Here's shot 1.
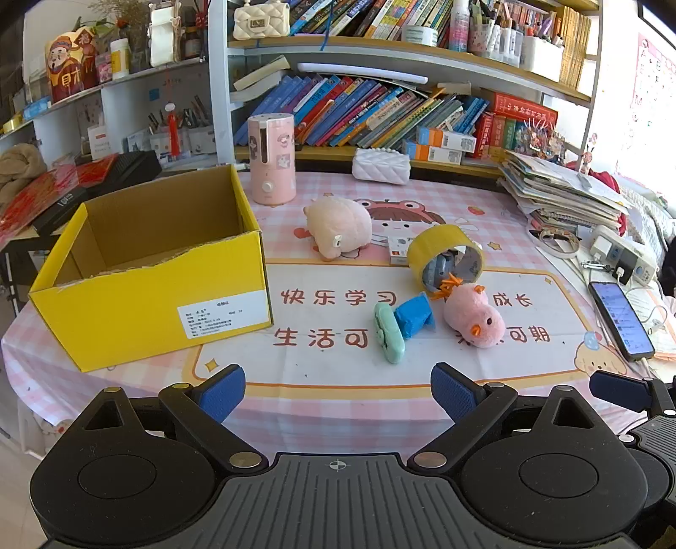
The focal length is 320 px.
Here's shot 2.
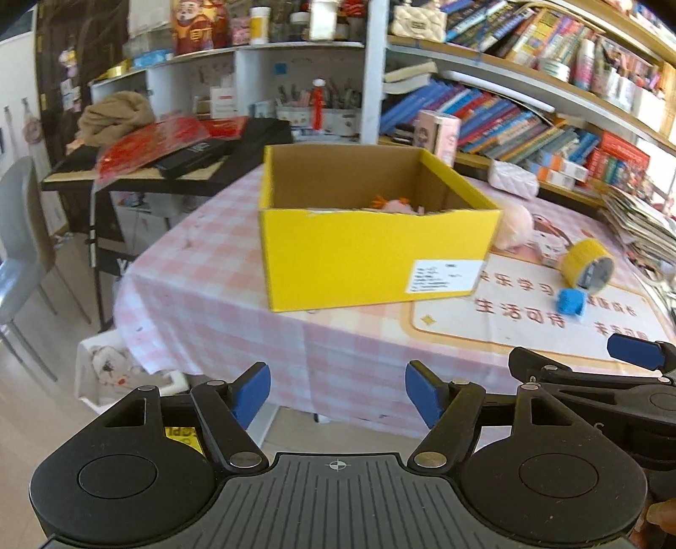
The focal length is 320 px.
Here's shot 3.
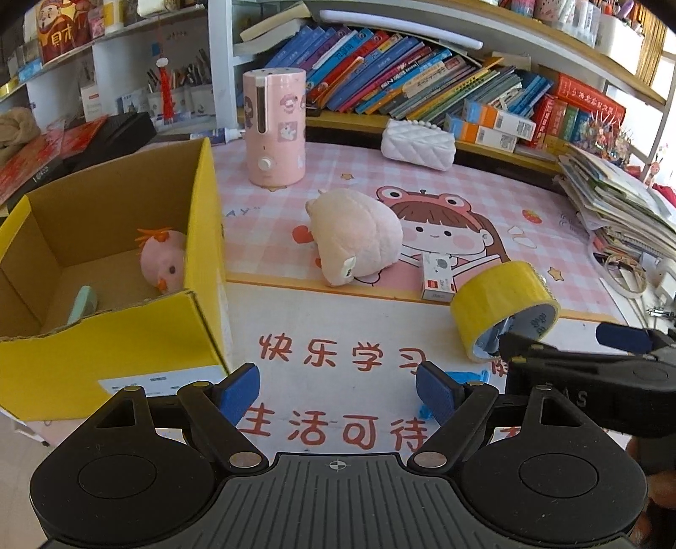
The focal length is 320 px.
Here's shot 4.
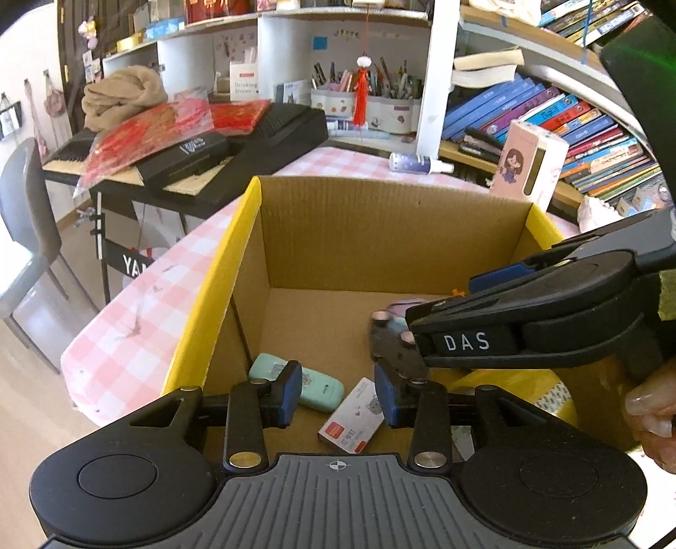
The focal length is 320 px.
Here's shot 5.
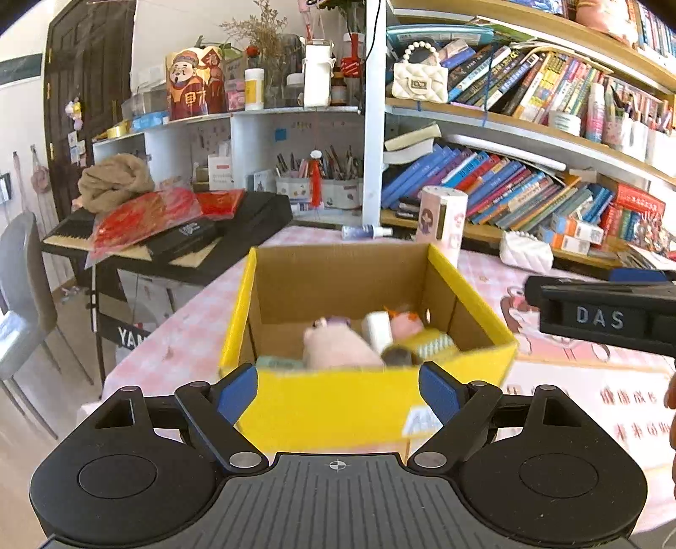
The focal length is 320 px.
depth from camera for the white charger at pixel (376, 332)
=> around 34.3 centimetres
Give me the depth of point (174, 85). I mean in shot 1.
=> around 77.3 centimetres
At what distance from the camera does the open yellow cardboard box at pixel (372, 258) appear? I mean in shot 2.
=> around 29.1 centimetres
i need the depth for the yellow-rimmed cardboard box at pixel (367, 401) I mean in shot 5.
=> around 23.4 centimetres
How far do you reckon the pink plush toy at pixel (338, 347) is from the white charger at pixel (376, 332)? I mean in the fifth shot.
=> around 7.0 centimetres
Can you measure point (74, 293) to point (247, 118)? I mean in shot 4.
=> around 142.0 centimetres
